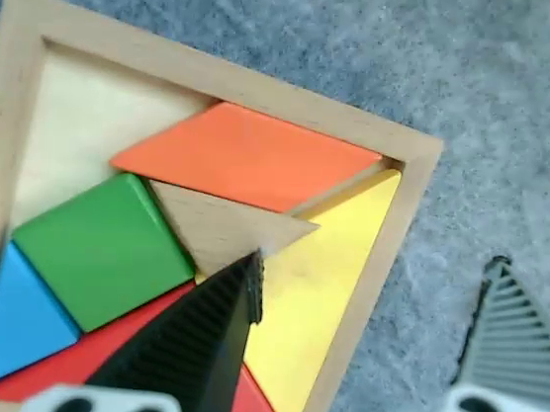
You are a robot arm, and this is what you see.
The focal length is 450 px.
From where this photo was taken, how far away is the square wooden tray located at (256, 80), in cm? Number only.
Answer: 11.6
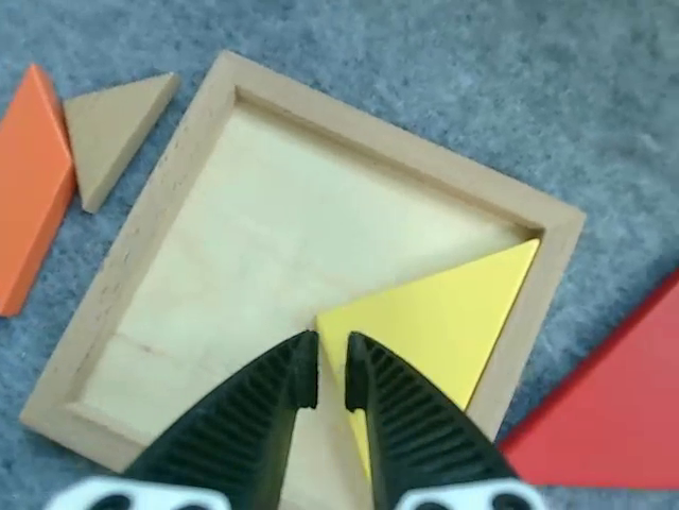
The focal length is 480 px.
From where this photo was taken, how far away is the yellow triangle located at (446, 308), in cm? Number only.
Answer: 13.6
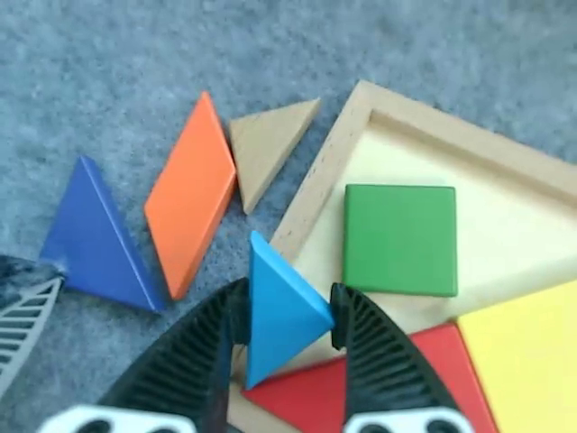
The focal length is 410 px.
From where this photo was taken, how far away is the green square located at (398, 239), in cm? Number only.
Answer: 13.1
